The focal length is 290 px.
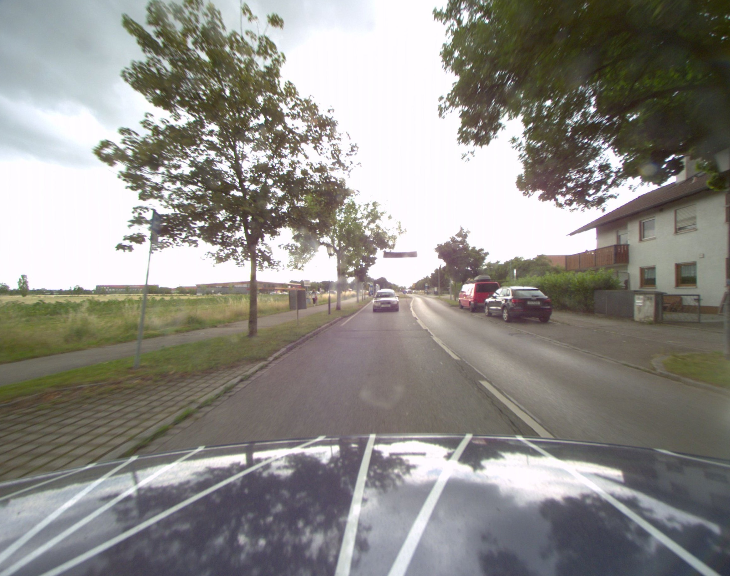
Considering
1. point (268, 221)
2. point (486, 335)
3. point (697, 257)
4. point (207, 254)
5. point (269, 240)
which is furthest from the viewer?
point (697, 257)

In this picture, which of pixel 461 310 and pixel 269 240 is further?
pixel 461 310

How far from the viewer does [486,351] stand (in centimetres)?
740

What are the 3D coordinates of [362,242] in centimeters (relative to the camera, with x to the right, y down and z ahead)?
(-18, -291, 1816)

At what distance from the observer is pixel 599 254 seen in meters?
18.8

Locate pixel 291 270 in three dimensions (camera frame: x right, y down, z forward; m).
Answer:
(-5.19, -1.22, 20.23)

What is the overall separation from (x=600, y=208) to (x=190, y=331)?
14153 millimetres

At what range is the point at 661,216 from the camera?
591 inches

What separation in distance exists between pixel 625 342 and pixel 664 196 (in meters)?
14.5

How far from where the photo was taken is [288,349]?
25.2 feet

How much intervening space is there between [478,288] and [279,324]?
38.6 ft

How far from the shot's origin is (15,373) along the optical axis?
19.3ft

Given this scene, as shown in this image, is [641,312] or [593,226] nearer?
[641,312]

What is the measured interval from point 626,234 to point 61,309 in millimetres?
41268

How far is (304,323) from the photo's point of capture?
13.7m

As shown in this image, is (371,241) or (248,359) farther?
(371,241)

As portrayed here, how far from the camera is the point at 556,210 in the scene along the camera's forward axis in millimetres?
7845

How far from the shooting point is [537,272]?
31.6 metres

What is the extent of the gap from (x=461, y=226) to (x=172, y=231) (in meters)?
23.0

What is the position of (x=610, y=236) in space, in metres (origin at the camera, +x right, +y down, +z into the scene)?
(17.37, -3.61, 19.75)

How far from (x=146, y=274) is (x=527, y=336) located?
10.8 m

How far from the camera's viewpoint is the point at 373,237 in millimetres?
17920

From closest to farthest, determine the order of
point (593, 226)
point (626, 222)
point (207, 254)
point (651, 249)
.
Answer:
point (207, 254) < point (651, 249) < point (626, 222) < point (593, 226)
